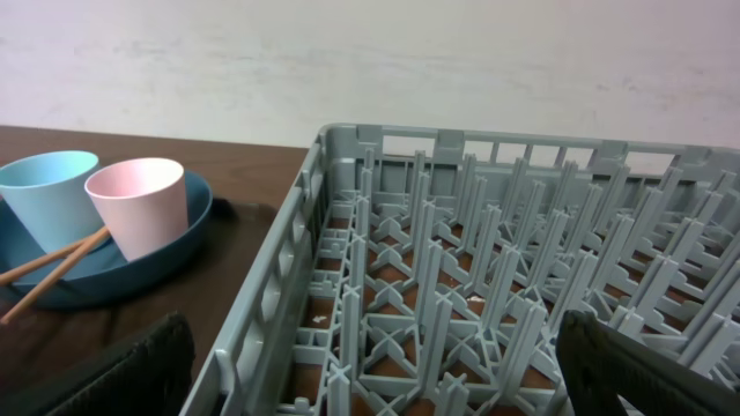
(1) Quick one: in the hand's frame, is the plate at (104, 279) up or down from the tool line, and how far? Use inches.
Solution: It's 3.8 inches down in the gripper's frame.
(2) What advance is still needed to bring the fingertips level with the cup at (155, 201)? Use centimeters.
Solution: About 20.9 centimeters, forward only.
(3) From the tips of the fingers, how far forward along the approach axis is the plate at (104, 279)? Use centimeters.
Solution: Around 16.2 centimeters to go.
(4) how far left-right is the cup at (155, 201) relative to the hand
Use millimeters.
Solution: Should be 176 millimeters to the left.
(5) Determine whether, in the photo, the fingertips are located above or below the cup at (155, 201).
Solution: In the photo, the fingertips are below the cup at (155, 201).
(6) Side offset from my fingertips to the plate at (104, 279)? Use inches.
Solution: 7.9 inches to the left, more or less.
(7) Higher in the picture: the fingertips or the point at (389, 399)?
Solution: The fingertips are higher in the picture.
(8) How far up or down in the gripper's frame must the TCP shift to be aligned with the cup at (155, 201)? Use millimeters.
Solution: Move the gripper 53 millimeters down.
